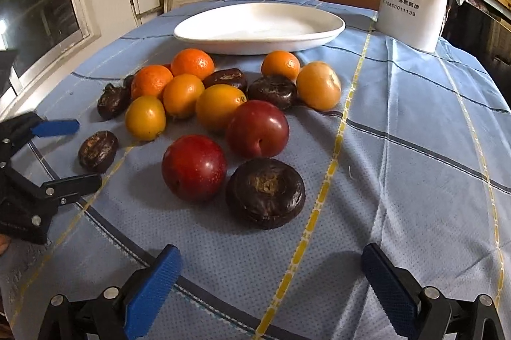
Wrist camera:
**How wide does the hand have to open to take the round dark fruit @ (265, 190), in centimetres?**
Roughly 4.1 centimetres.

**Find the real distance, not the image one, between the red fruit @ (194, 162) and the round dark fruit @ (265, 190). I need it in centimetres.**
Roughly 4.0 centimetres.

